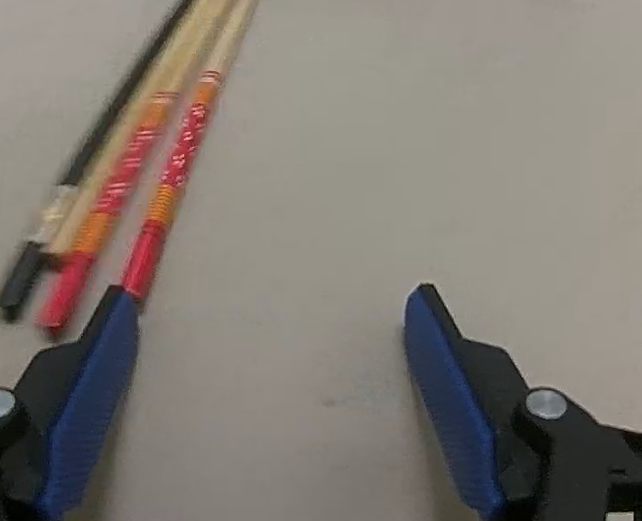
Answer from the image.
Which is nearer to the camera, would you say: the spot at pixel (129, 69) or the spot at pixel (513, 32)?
spot at pixel (129, 69)
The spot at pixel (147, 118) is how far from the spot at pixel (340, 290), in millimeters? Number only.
81
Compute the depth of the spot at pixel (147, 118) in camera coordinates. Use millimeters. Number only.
161
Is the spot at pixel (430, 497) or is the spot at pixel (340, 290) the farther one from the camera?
spot at pixel (340, 290)
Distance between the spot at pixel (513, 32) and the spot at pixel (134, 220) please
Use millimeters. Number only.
181
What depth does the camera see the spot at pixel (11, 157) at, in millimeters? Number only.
151
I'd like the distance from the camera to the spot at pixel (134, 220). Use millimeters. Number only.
142
